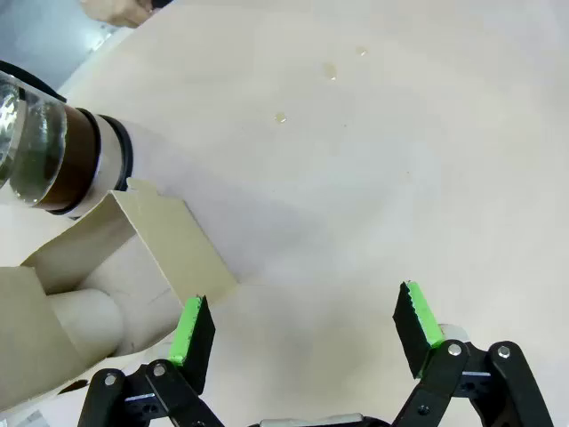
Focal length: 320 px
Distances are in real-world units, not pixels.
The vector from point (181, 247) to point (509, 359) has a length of 0.179 meters.
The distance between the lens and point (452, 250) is 0.222 meters.
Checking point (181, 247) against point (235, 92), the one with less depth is point (181, 247).
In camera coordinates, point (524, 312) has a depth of 0.209 meters.
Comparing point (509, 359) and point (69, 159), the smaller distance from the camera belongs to point (509, 359).
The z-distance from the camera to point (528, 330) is 0.207 meters.
